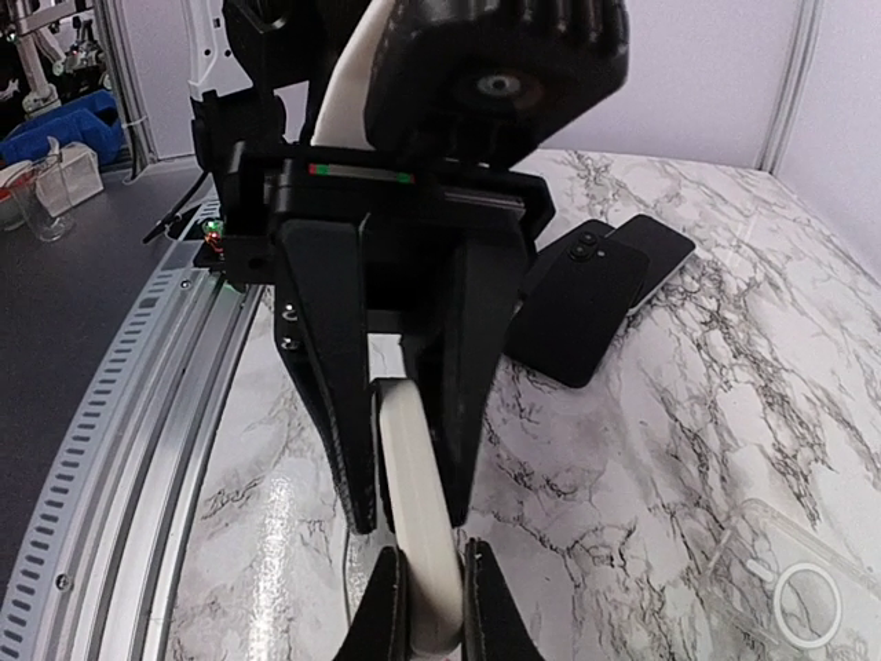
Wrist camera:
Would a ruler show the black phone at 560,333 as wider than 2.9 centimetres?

yep

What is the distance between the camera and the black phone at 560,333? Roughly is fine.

0.33 metres

